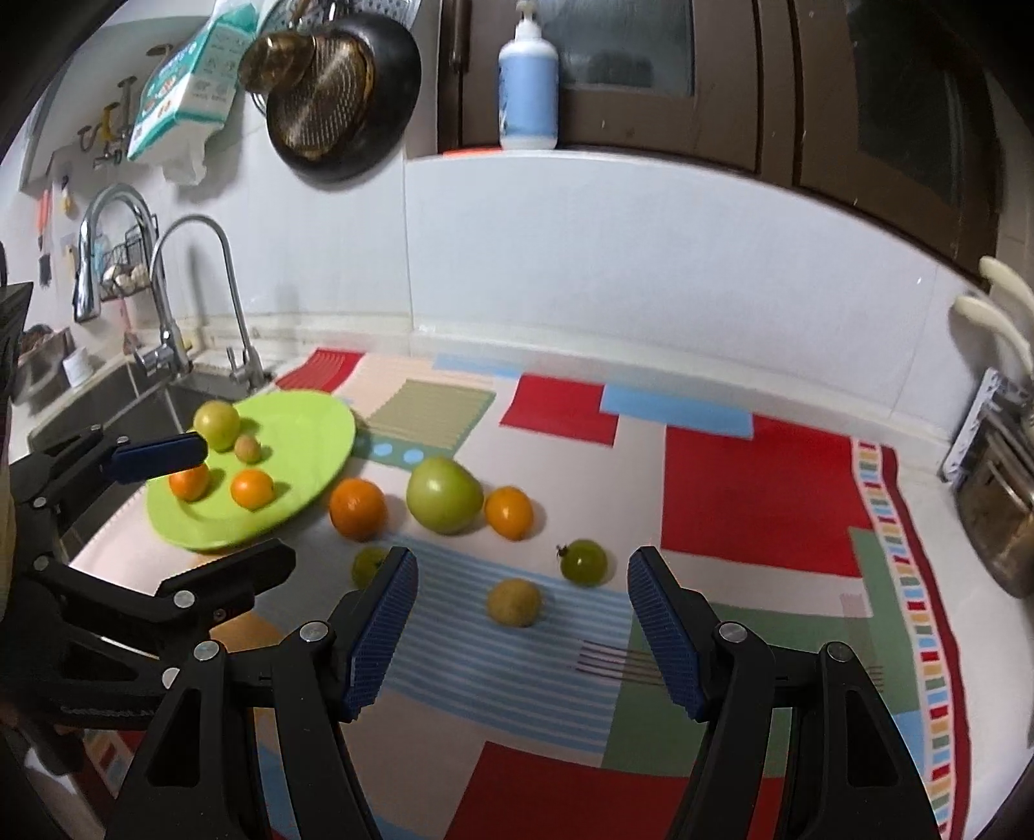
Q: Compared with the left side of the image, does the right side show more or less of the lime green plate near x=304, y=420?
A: less
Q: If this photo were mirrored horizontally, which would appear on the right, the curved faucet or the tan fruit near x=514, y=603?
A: the curved faucet
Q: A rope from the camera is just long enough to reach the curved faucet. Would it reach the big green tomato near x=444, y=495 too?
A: yes
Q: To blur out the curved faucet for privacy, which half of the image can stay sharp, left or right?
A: right
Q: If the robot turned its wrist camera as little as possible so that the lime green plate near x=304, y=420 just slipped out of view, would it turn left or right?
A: right
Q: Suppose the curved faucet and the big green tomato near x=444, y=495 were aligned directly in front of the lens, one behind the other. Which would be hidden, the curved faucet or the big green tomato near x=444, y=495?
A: the curved faucet
